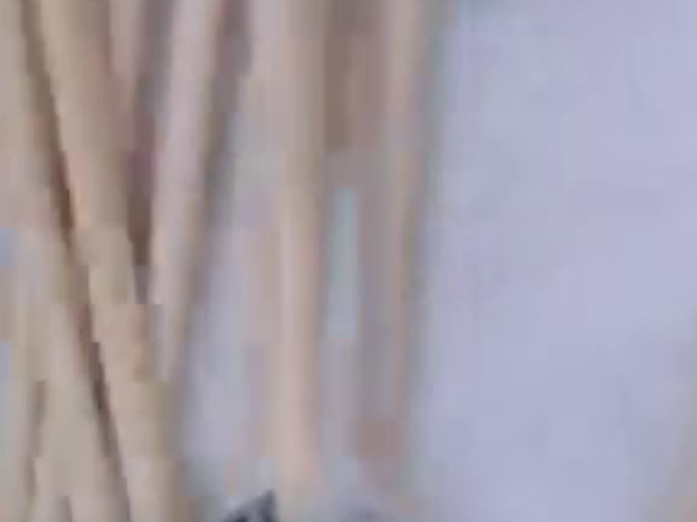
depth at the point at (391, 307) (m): 0.13
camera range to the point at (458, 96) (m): 0.12
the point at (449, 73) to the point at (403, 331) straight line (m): 0.03
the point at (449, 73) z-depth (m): 0.12
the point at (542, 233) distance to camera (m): 0.13
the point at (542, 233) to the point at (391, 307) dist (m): 0.02
